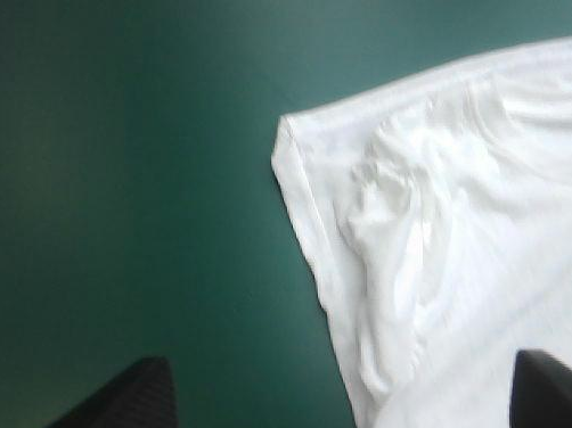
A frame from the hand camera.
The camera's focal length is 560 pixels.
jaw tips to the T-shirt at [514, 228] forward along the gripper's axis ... 27.8 cm.
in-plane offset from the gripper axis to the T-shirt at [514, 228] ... 12.6 cm right and 5.9 cm down.
